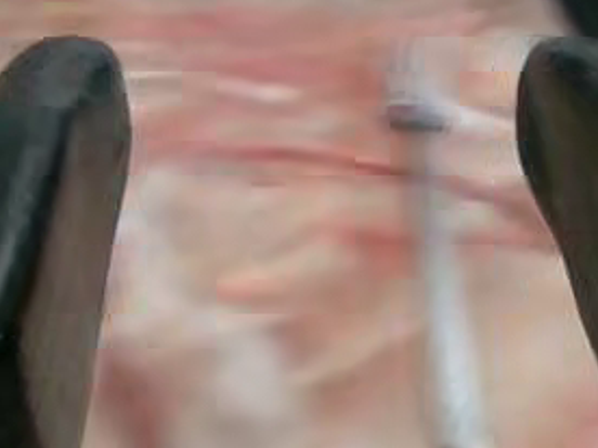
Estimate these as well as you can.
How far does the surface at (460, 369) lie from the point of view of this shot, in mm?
The surface at (460, 369) has a depth from the camera of 220 mm.
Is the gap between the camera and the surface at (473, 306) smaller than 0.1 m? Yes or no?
no
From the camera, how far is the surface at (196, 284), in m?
The distance from the camera to the surface at (196, 284) is 0.242 m.
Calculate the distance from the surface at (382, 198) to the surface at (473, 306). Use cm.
Measured in 3D, the distance from the surface at (382, 198) to the surface at (473, 306) is 5.8 cm.
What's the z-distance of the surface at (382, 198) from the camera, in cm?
The estimated depth of the surface at (382, 198) from the camera is 28.8 cm.
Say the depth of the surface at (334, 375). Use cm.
The camera sees the surface at (334, 375) at a depth of 21.6 cm.
